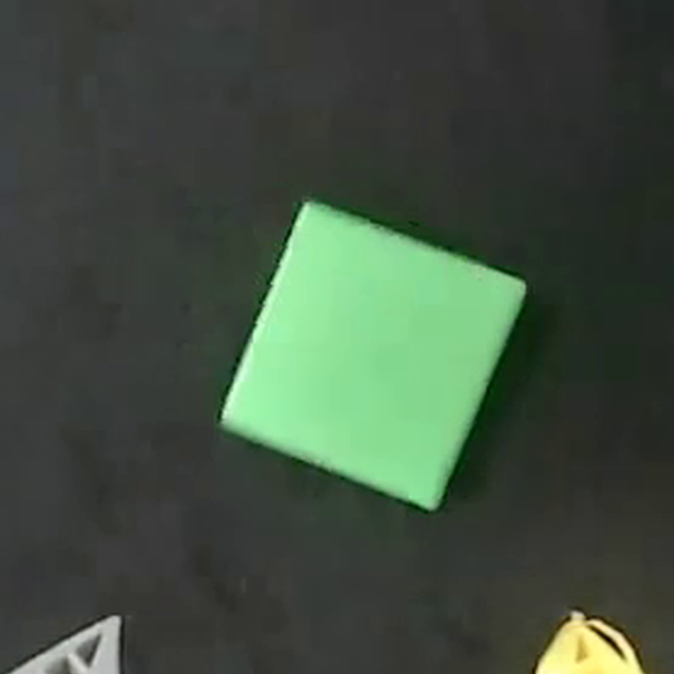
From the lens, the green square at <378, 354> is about 0.16 m away.
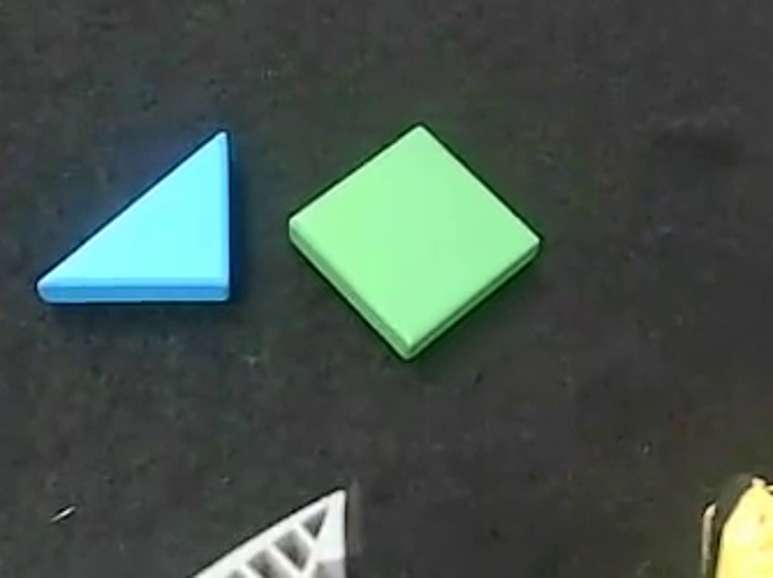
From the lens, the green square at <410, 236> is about 0.20 m away.
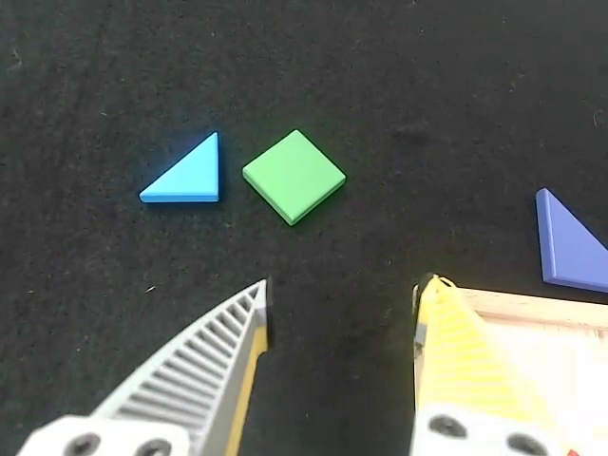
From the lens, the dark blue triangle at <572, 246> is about 0.20 m away.
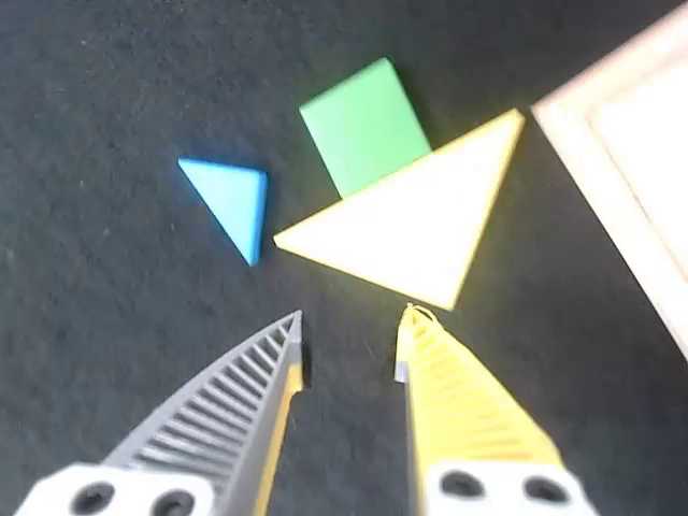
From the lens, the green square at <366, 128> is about 0.16 m away.
